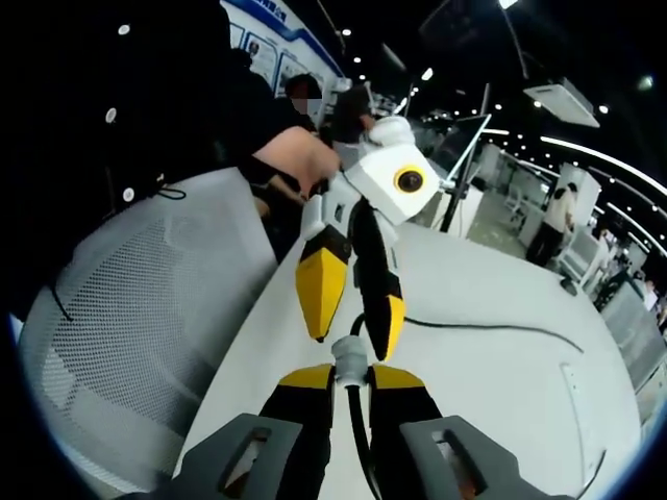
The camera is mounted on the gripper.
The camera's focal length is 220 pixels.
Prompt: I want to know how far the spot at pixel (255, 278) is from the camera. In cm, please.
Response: 34.0 centimeters

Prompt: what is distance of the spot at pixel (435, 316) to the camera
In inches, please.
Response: 12.7 inches

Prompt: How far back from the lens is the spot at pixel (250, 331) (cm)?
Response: 24.5 centimeters

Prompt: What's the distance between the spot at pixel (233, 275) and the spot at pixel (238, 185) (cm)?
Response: 14.1 centimeters

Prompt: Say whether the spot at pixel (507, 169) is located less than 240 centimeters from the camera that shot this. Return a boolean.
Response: False

